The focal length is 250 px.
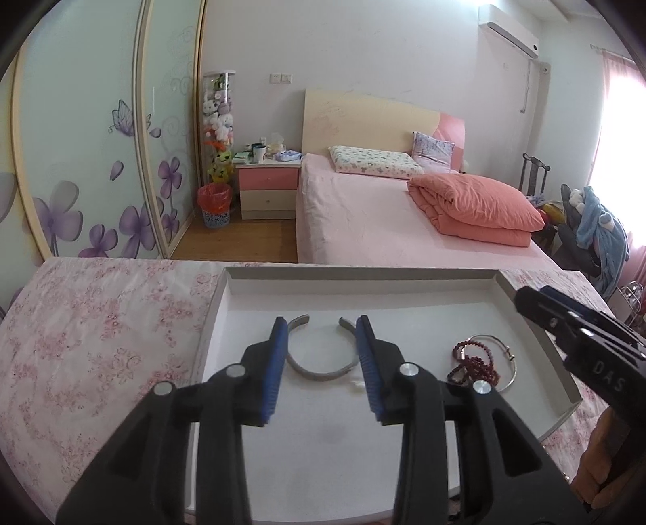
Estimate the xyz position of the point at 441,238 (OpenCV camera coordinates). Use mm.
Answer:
(553, -118, 1048)

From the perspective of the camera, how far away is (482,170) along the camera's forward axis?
2.160 m

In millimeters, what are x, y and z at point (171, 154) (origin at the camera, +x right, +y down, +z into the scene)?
(-1012, -733, 1328)

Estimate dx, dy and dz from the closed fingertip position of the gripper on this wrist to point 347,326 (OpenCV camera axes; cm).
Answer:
(2.3, 2.1, 8.7)

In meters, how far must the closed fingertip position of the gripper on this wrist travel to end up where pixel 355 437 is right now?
0.091

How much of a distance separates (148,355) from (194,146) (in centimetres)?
207.6

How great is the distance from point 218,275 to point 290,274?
9.3cm

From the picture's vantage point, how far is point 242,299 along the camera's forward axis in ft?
0.761

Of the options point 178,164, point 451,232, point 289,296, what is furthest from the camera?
point 178,164

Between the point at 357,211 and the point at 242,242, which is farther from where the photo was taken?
the point at 242,242

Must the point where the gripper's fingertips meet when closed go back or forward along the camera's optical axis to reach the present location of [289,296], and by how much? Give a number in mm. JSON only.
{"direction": "forward", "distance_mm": 109}

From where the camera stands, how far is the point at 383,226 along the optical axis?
1.060 metres

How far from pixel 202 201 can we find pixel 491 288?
5.960 feet

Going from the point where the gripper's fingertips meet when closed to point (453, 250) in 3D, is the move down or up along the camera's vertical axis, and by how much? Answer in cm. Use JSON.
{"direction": "up", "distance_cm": 9.1}

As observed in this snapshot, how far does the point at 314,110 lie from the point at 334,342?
1.960 meters

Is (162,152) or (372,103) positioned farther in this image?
(372,103)

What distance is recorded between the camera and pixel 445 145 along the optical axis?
1826 millimetres

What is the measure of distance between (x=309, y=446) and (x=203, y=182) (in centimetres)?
228.0

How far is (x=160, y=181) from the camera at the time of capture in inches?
49.00

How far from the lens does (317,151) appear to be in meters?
1.886

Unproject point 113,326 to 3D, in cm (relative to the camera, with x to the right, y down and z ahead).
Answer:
(-21.6, 6.5, 18.3)

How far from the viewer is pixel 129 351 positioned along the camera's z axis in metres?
0.167

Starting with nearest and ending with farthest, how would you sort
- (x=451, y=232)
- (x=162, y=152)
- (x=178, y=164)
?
(x=451, y=232), (x=162, y=152), (x=178, y=164)

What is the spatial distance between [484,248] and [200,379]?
1.255 meters

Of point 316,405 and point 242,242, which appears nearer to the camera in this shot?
point 316,405

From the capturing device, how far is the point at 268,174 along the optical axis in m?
1.689

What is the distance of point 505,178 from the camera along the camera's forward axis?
2.225m
